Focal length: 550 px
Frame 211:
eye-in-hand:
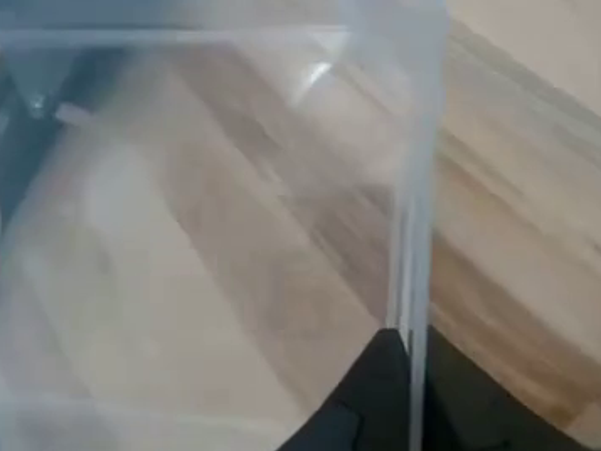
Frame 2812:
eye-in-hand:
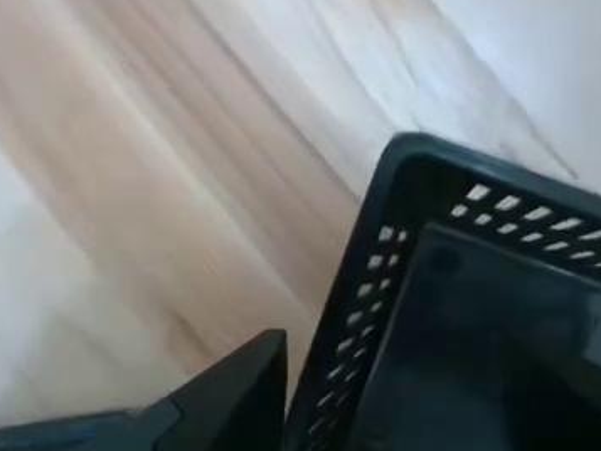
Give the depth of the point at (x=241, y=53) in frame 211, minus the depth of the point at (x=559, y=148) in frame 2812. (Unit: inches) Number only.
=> 3.2
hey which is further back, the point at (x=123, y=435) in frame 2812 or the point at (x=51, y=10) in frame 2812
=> point at (x=51, y=10) in frame 2812
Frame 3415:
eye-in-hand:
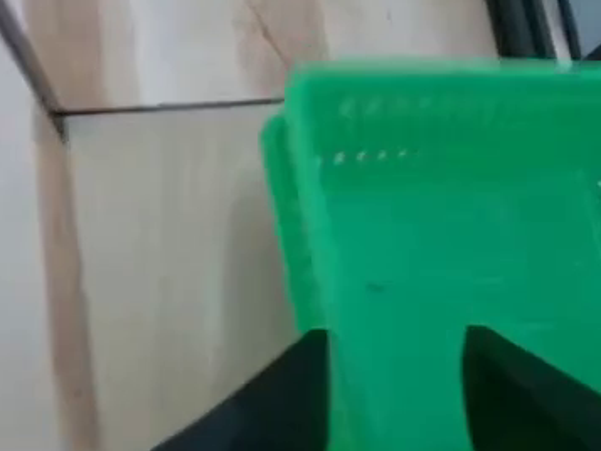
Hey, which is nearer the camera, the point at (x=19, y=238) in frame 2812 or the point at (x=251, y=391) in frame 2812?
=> point at (x=251, y=391) in frame 2812
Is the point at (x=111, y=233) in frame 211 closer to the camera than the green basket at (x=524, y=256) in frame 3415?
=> no
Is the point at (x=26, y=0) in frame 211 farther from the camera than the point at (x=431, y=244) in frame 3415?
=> yes
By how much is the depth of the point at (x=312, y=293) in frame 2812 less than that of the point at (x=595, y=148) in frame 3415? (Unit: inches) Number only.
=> 1.1
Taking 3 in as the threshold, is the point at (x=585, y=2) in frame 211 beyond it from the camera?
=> yes
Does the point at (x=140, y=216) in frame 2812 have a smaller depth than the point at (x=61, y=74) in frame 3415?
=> yes
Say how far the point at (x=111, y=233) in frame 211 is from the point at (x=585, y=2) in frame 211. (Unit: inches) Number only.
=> 8.2
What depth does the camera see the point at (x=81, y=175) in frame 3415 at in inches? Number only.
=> 7.5
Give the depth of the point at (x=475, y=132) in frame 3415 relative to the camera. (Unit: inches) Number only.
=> 6.9
